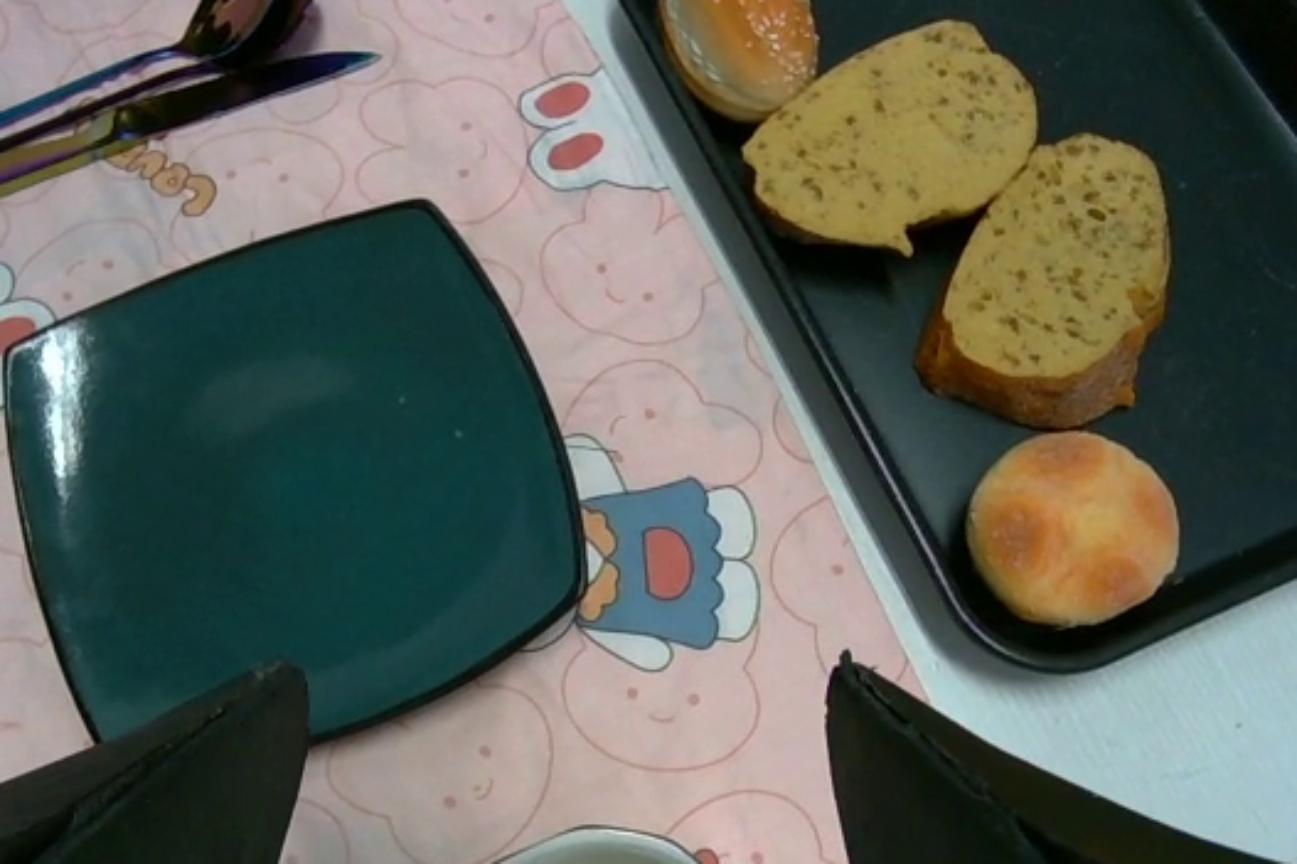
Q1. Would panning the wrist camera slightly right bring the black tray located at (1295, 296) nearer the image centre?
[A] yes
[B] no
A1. [A]

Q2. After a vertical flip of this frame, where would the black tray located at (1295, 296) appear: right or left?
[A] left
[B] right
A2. [B]

